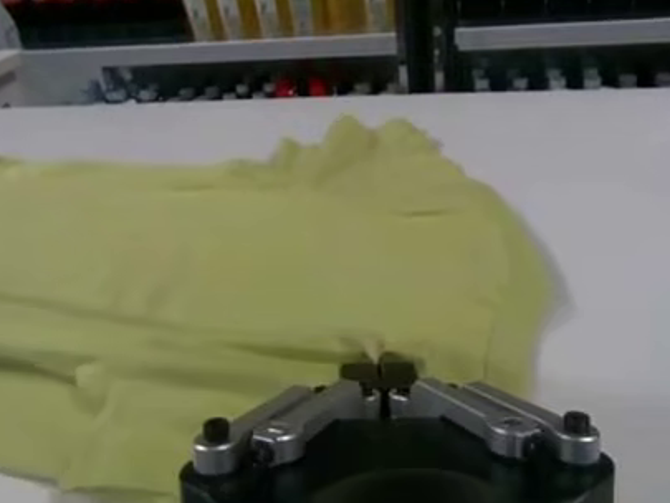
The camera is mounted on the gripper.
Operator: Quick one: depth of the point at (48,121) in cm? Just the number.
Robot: 63.5
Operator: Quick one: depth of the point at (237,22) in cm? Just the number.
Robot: 108.1
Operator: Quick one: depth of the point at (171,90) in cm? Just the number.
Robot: 135.0
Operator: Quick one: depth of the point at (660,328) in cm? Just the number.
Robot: 27.6
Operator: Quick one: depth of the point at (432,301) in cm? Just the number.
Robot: 31.1
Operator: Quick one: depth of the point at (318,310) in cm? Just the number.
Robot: 31.8
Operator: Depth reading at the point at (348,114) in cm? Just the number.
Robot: 53.9
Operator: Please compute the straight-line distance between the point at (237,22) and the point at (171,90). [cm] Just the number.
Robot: 34.4
